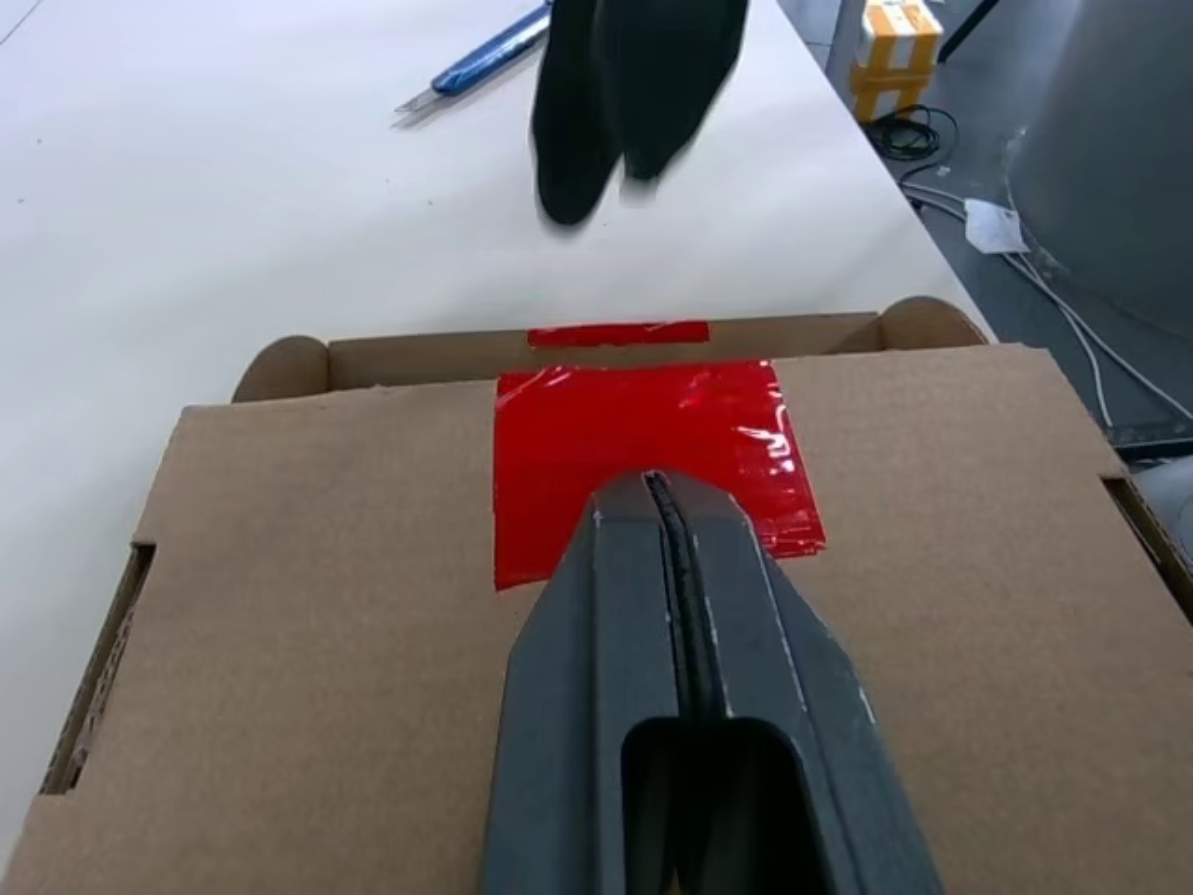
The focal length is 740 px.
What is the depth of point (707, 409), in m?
0.123
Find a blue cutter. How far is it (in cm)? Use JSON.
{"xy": [489, 53], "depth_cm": 33.8}
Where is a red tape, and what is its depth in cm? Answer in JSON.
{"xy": [644, 457], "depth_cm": 11.6}
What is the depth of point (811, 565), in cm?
10.2
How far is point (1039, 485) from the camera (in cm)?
10.8
